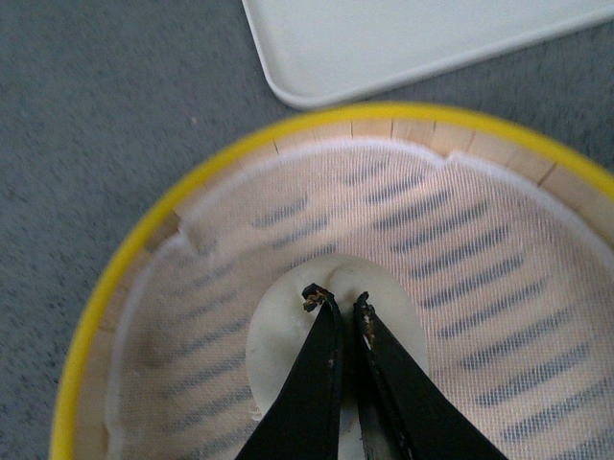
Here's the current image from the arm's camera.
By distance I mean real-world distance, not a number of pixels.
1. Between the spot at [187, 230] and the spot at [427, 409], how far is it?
5.2 in
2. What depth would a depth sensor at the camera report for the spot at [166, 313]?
6.6 in
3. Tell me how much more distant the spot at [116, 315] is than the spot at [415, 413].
3.4 in
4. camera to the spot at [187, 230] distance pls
6.6 in
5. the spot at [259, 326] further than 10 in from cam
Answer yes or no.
no
